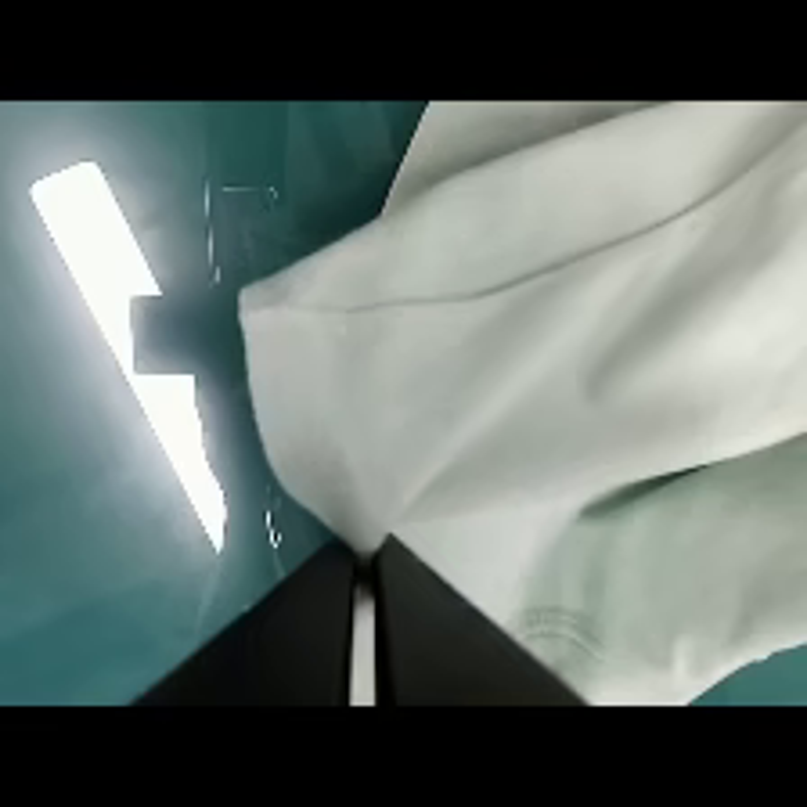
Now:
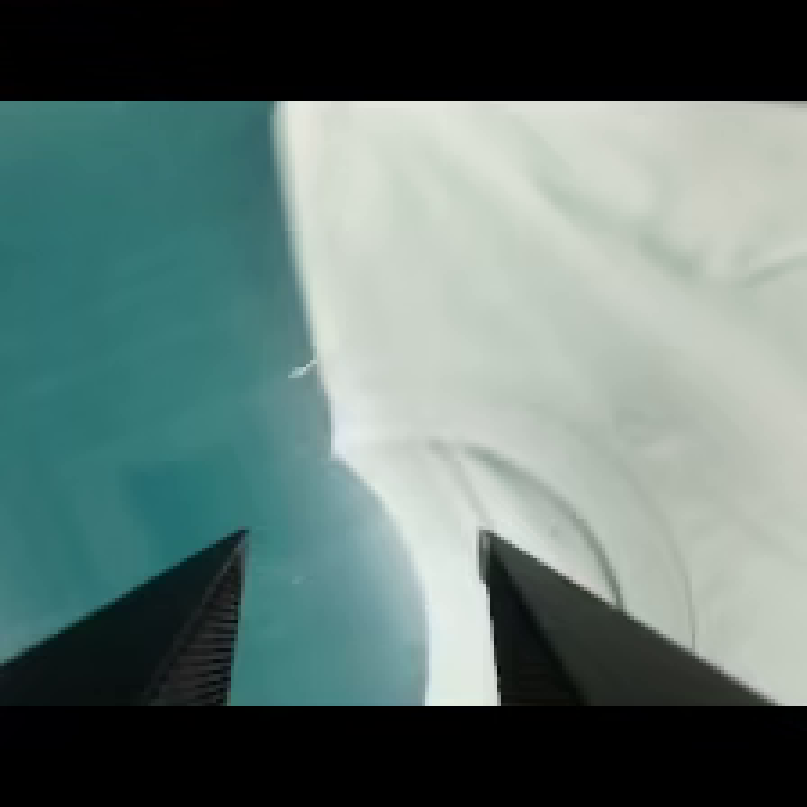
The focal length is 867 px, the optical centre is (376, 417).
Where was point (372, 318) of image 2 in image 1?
out of view
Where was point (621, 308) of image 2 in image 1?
out of view
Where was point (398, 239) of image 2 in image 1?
out of view
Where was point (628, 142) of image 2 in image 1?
out of view
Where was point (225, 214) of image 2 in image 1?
out of view
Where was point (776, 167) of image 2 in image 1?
out of view
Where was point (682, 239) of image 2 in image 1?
out of view
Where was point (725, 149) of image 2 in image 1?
out of view
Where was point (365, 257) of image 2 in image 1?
out of view
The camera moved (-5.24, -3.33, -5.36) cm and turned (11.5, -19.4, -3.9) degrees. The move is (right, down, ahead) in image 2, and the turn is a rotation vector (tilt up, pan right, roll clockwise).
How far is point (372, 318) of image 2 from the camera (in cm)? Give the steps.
Match in image 1: out of view, so can't triangulate
Depth ≈ 31.6 cm
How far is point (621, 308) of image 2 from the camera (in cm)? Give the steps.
Match in image 1: out of view, so can't triangulate
Depth ≈ 31.3 cm
